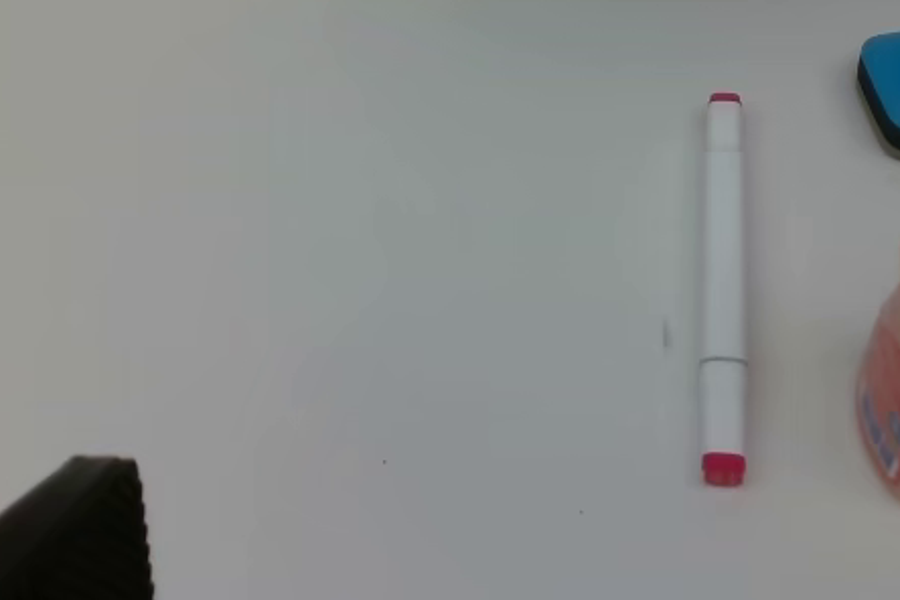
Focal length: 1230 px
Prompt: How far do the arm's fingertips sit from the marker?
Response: 293 mm, roughly.

